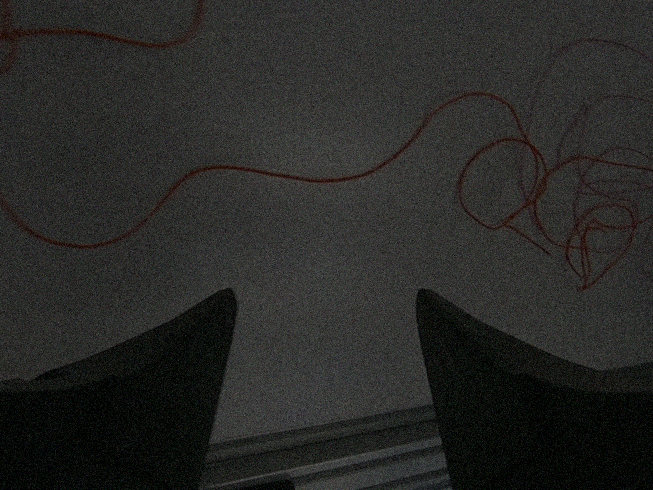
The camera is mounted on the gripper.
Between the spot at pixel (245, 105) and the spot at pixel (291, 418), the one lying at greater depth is the spot at pixel (291, 418).
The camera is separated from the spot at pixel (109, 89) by twenty-one centimetres.
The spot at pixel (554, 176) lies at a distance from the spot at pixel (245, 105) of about twenty-six centimetres.
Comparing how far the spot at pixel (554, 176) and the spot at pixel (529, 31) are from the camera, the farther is the spot at pixel (554, 176).
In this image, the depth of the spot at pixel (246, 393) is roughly twenty-nine centimetres.
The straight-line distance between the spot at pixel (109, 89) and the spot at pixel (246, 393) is twenty-two centimetres.
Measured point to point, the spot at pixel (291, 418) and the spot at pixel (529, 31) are thirty-four centimetres apart.
